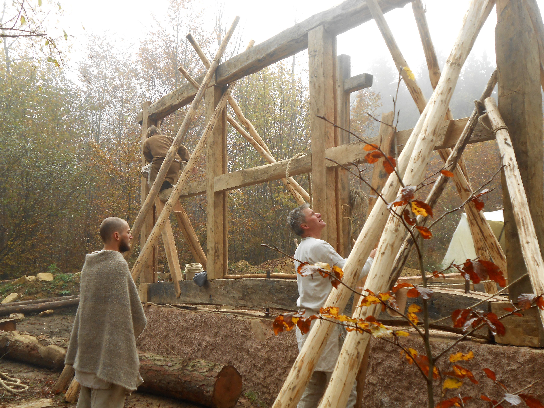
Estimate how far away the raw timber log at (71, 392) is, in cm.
425.4
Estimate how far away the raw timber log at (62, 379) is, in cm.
457.0
